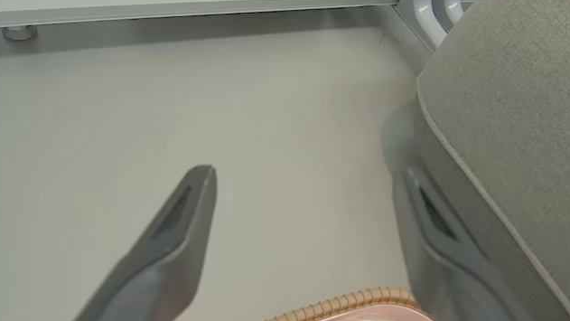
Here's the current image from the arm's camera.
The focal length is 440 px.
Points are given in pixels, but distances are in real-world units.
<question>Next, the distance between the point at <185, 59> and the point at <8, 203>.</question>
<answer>around 278 mm</answer>
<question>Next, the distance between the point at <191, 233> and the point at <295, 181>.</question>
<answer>around 439 mm</answer>
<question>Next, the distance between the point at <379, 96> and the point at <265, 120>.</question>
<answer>around 192 mm</answer>
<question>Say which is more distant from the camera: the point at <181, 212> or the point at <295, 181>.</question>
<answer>the point at <295, 181></answer>
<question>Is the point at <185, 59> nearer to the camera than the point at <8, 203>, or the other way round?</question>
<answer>the point at <8, 203></answer>
